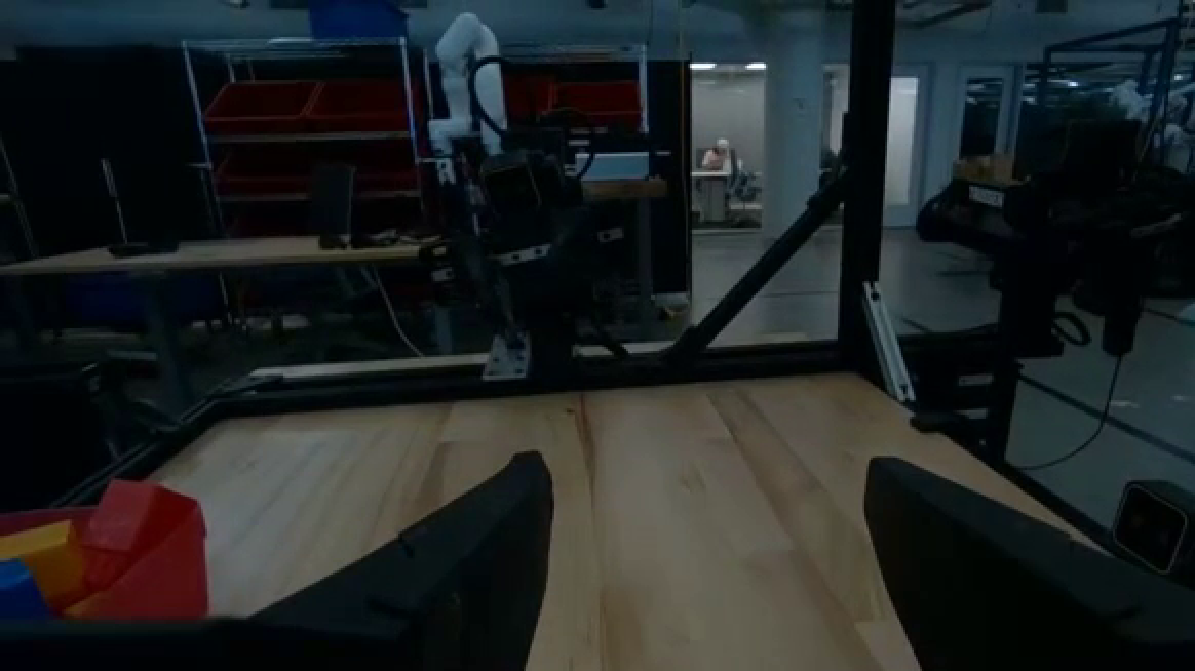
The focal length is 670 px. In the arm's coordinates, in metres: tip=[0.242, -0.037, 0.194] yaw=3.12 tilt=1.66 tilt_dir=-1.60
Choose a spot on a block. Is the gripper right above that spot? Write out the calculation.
Block: at (44, 546)
Where the gripper would land: below the picture
Gap right in the picture ≈ -0.347 m
Gap up in the picture ≈ 0.219 m
Picture right, in the arm's axes = (cos(yaw), sin(yaw)) = (cos(3.12), sin(3.12)) = (-1.000, 0.022)
Picture up, in the arm's axes = (-sin(yaw), cos(yaw)) = (-0.022, -1.000)
Move = gap right × picture right + gap up × picture up = -0.347 × (-1.000, 0.022) + 0.219 × (-0.022, -1.000) = (0.342, -0.227) m
New position = tip + move = (0.242, -0.037) + (0.342, -0.227) = (0.584, -0.264) m
Length of the move = √(0.342² + (-0.227)²) = 0.410 m
Lined up (within 0.02 m)? 0.410 ≥ 0.02, so no
